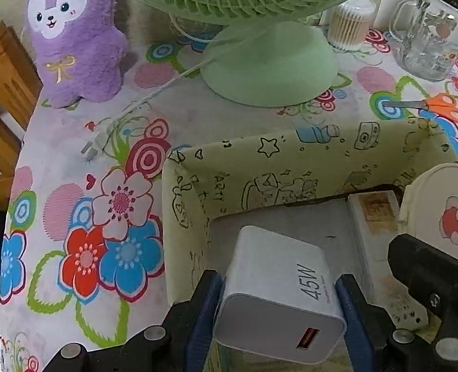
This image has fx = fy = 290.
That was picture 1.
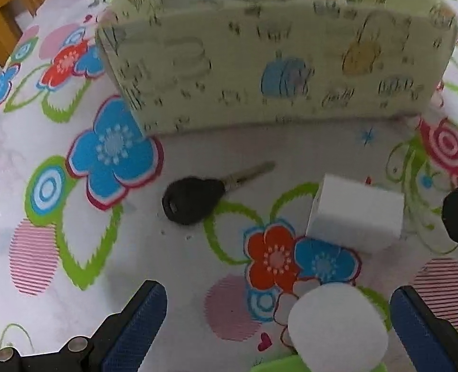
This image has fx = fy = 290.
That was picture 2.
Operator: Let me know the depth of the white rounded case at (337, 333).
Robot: 12.2 cm
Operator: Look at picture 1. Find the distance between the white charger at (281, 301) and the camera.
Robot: 8.9 cm
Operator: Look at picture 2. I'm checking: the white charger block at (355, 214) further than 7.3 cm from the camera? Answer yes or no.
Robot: yes
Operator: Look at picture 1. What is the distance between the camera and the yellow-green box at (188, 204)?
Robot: 18.2 cm
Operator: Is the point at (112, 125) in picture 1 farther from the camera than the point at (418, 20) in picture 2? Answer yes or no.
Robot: yes
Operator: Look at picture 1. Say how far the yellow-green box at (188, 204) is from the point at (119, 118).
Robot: 20.0 cm
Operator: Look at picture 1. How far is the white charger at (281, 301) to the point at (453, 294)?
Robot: 5.5 cm
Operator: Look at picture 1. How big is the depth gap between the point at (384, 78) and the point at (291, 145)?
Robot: 15.3 cm
